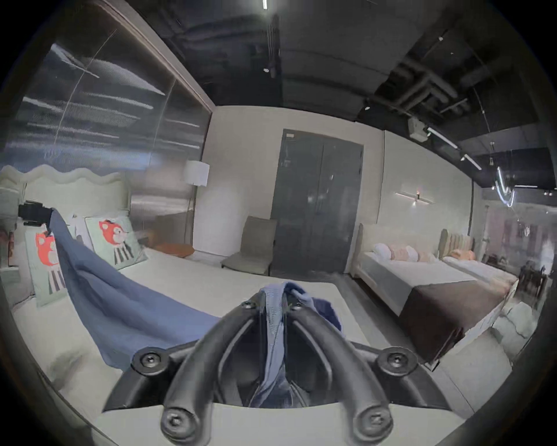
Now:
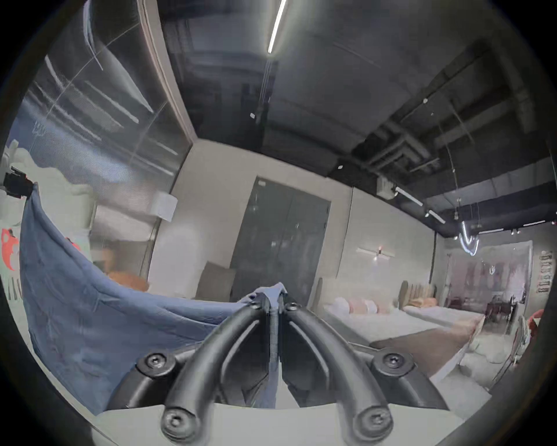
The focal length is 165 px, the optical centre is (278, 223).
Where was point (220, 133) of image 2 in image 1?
[238, 96]
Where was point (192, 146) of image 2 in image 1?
[212, 114]
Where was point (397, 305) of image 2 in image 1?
[437, 254]
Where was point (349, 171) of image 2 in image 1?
[377, 113]
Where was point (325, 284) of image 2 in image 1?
[365, 231]
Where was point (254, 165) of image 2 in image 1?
[279, 119]
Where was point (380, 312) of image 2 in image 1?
[421, 260]
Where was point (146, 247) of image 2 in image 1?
[186, 216]
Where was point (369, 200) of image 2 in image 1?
[403, 142]
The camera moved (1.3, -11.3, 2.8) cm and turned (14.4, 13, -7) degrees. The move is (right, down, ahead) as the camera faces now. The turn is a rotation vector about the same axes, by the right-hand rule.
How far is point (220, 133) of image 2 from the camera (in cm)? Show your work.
Same point in image 1: (238, 96)
Lens distortion: too large to triangulate
Estimated depth ≈ 277.7 cm
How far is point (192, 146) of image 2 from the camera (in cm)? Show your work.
Same point in image 1: (212, 114)
Lens distortion: too large to triangulate
Estimated depth ≈ 263.6 cm
